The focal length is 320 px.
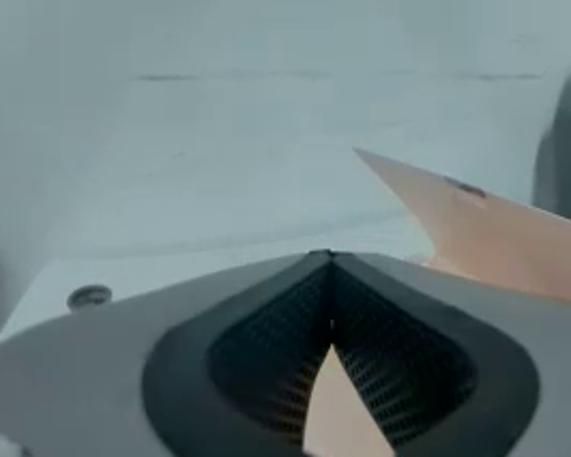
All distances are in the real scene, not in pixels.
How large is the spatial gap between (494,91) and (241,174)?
0.645 meters

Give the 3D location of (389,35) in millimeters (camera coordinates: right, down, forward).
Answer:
(202, -367, 528)

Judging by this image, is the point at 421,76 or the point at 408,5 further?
the point at 421,76

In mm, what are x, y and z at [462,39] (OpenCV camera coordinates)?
(401, -401, 569)

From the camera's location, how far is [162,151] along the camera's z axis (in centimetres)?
52.5

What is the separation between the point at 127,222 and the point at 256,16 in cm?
41.7

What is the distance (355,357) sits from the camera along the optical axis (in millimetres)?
112

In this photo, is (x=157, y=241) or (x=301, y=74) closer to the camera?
(x=301, y=74)

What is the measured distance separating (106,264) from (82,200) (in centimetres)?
11.4

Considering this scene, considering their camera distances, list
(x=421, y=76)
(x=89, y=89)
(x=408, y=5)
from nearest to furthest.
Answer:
(x=89, y=89) → (x=408, y=5) → (x=421, y=76)

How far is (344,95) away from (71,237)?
551mm

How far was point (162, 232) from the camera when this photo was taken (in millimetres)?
583

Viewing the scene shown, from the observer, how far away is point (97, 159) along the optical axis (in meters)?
0.506

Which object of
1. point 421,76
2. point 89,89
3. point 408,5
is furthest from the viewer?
point 421,76

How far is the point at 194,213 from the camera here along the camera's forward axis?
58.4 centimetres

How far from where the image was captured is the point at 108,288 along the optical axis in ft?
1.653

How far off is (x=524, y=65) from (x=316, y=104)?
0.624 meters

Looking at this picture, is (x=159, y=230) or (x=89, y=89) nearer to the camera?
(x=89, y=89)

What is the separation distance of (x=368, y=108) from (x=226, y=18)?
31.7 cm

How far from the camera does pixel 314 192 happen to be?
627 millimetres

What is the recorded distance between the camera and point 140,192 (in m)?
0.546

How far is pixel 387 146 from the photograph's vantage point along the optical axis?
63.1 centimetres

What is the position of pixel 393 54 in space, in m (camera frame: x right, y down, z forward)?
(0.214, -0.333, 0.548)
